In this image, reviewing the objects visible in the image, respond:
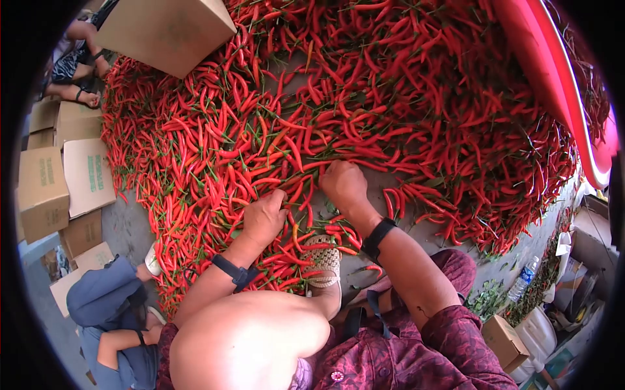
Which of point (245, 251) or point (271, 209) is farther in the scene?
point (271, 209)

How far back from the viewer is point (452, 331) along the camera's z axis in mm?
168

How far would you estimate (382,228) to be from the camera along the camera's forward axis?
303 mm

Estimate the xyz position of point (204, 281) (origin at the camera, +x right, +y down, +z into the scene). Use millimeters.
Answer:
(-205, 143, 293)

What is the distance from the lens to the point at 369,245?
1.040ft

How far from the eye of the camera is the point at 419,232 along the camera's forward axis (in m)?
0.450

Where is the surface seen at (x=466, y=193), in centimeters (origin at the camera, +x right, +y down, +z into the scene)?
(35.1, -1.7, 38.4)

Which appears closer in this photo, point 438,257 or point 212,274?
point 212,274

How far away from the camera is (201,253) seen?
0.412m

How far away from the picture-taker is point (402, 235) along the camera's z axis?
11.45 inches

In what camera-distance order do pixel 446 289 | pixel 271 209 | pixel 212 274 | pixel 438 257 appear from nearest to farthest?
pixel 446 289 < pixel 212 274 < pixel 271 209 < pixel 438 257

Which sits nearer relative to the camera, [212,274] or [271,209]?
[212,274]

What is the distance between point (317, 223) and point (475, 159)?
389 millimetres

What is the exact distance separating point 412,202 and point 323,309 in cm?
29.9

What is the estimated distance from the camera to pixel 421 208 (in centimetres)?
42.5

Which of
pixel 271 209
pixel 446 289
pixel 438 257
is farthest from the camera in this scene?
pixel 438 257

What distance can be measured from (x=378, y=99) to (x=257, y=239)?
360mm

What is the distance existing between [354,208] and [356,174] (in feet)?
0.229

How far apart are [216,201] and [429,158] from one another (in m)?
0.464

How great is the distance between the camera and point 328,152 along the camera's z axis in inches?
16.09

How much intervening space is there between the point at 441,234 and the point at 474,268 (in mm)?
134

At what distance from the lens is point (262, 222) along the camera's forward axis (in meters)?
0.365

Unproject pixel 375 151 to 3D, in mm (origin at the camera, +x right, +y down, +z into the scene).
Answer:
(112, -102, 389)
